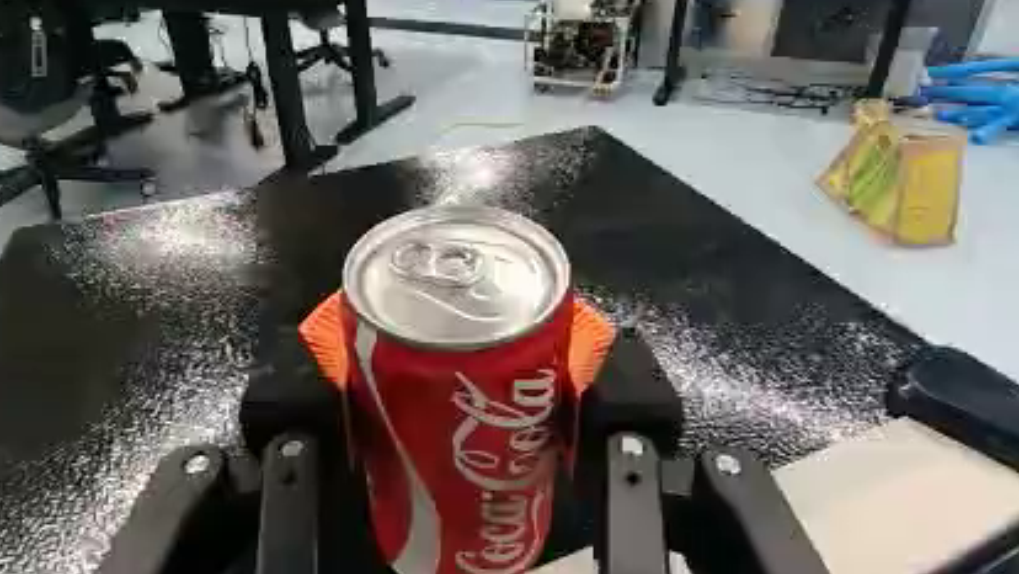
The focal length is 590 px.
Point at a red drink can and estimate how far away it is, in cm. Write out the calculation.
Location: (476, 456)
Opposite edges: (350, 402), (557, 402)
Size in the image = 557 - 350 = 207 px
Actual size ≈ 4.8 cm
Depth = focal length × actual size / size in the image = 590 × 4.8 / 207 = 13.7 cm
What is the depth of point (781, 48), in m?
2.971
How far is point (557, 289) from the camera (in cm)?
13.0
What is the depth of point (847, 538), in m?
0.207
